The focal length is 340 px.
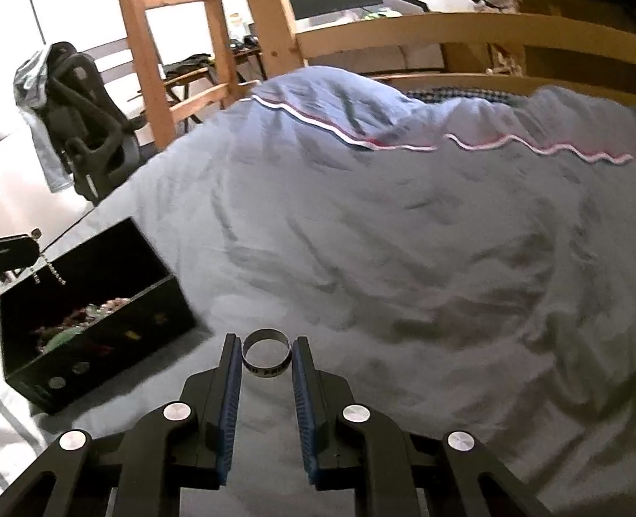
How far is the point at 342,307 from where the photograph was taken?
0.861ft

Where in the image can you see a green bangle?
(63, 337)

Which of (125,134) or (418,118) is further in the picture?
(125,134)

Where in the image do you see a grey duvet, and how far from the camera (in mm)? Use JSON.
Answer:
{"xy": [435, 268], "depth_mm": 257}

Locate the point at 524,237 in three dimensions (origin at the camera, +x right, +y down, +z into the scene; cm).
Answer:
(16.9, -1.8, 24.3)

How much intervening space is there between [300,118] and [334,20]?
5.017 ft

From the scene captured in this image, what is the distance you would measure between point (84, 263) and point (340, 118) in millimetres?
396

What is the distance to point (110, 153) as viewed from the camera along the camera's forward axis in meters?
1.182

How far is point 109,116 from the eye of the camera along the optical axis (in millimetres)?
1124

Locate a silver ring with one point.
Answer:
(266, 354)

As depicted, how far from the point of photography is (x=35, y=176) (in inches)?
58.88

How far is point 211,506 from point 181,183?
1.230 ft

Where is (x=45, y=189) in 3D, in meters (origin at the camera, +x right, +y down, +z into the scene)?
(-1.628, -0.440, 1.567)

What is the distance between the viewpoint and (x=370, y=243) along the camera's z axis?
0.298m

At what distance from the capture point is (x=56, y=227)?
167.7 centimetres

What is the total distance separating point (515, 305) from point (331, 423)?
0.628 feet

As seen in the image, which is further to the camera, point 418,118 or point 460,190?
point 418,118

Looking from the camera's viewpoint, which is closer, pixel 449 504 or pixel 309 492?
pixel 449 504

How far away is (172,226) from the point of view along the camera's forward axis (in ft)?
1.230

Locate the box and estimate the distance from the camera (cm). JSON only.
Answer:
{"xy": [135, 334], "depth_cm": 24.7}

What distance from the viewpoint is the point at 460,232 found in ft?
0.908
